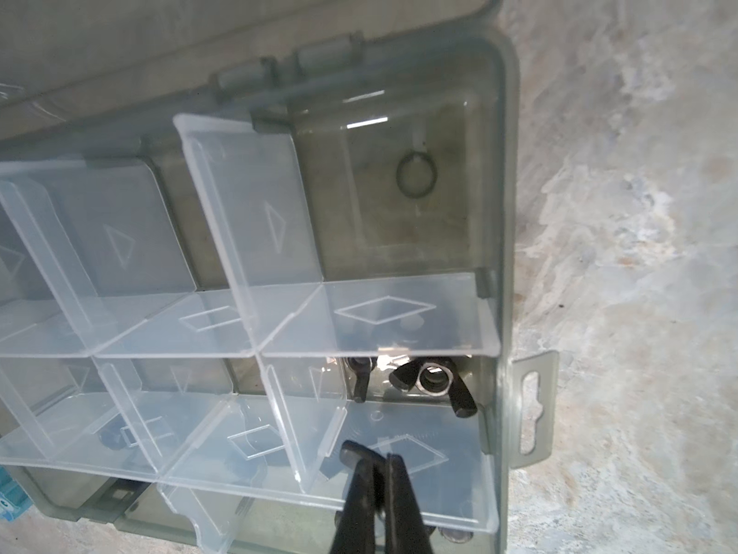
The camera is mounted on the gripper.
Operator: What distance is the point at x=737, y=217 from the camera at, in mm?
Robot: Roughly 104 millimetres from the viewpoint.
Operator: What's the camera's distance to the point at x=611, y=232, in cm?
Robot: Its depth is about 12 centimetres.
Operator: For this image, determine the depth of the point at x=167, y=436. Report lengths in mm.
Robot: 160 millimetres or so.
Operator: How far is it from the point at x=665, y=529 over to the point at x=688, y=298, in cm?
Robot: Around 13 centimetres, point to point.
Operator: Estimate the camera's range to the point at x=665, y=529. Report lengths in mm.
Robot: About 153 millimetres from the camera.
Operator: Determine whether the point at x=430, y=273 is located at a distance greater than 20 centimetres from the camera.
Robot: No
